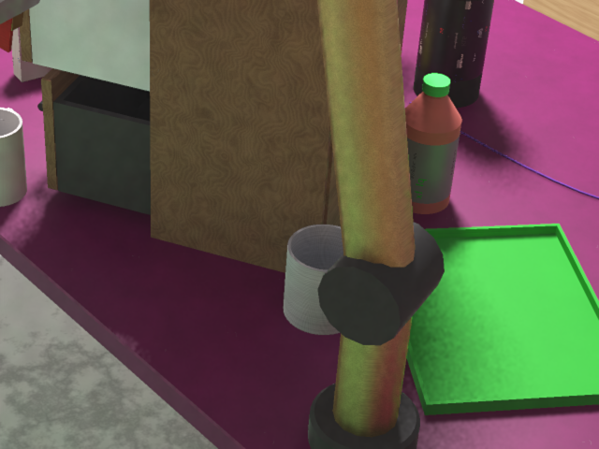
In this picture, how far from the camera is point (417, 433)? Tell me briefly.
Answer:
Somewhere near 1.22 metres.
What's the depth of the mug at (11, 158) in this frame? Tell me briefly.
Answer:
1.49 metres from the camera.
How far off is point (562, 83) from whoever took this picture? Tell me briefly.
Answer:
About 1.83 metres.
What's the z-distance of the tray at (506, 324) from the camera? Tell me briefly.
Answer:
1.40 metres or so.
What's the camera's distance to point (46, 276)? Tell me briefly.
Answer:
Maybe 1.43 metres.
